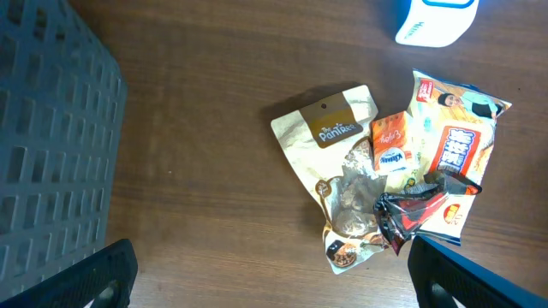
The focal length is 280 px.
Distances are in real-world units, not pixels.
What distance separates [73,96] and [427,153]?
429 mm

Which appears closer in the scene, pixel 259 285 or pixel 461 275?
pixel 461 275

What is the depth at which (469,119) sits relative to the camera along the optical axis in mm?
340

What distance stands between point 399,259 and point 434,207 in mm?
102

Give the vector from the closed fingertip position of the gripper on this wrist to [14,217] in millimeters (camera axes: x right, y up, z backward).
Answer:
(-199, -15, -117)

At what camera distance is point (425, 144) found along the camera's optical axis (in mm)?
381

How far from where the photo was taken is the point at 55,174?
25.5cm

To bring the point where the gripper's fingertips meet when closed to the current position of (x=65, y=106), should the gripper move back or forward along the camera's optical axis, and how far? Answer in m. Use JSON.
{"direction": "forward", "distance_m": 0.165}

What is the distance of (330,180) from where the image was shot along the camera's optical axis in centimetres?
36.9

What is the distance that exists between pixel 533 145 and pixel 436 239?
8.37 inches

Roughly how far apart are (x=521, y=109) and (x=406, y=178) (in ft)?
0.754

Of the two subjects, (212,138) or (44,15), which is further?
(212,138)

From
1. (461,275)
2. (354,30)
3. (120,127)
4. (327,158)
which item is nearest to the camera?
(461,275)

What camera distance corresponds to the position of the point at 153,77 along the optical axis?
40.4 centimetres

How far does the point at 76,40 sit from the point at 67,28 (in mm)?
17

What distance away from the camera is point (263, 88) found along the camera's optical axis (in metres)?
0.409

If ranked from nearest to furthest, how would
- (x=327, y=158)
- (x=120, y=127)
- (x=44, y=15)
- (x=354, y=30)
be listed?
(x=44, y=15)
(x=327, y=158)
(x=120, y=127)
(x=354, y=30)

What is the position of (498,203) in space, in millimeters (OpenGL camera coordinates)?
(331, -72, -406)

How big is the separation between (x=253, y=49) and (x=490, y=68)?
0.366m

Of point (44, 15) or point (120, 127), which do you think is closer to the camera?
point (44, 15)

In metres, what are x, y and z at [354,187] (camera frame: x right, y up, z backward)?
(0.107, -0.044, -0.371)

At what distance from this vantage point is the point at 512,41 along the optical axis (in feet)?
1.416

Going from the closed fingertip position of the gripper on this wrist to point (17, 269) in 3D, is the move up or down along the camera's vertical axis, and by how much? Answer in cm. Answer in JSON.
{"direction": "down", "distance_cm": 5.9}

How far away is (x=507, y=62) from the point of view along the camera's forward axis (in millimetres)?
428

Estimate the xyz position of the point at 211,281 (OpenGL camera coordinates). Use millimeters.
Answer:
(-86, -174, -381)

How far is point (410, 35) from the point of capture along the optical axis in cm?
40.0

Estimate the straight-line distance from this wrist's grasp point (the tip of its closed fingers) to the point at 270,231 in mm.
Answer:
304
